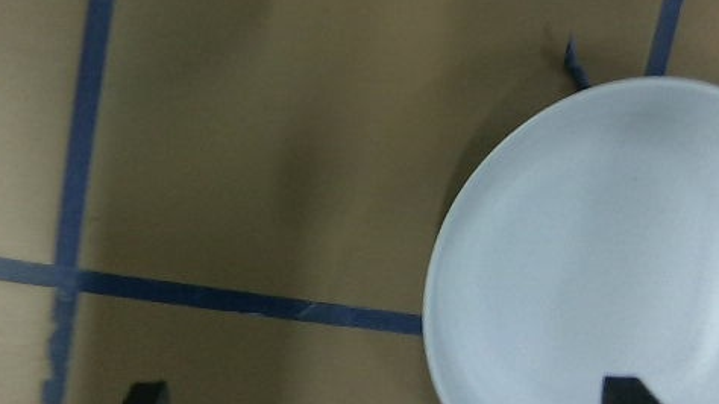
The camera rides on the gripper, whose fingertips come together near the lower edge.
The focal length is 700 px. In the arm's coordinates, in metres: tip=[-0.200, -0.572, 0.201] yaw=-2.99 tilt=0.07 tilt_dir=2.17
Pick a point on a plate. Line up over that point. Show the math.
Plate: at (627, 237)
Where the gripper would land: (338, 188)
Error right in the picture ≈ 0.151 m
Error up in the picture ≈ -0.029 m
Picture right, in the arm's axes = (cos(yaw), sin(yaw)) = (cos(-2.99), sin(-2.99)) = (-0.989, -0.151)
Picture up, in the arm's axes = (-sin(yaw), cos(yaw)) = (0.151, -0.989)
Move = error right * picture right + error up * picture up = 0.151 * (-0.989, -0.151) + (-0.029) * (0.151, -0.989) = (-0.154, 0.006) m
Goal = tip + move = (-0.200, -0.572) + (-0.154, 0.006) = (-0.354, -0.566) m
Length of the move = sqrt((-0.154)^2 + 0.006^2) = 0.154 m
Lined up already (within 0.02 m)? 0.154 >= 0.02, so no
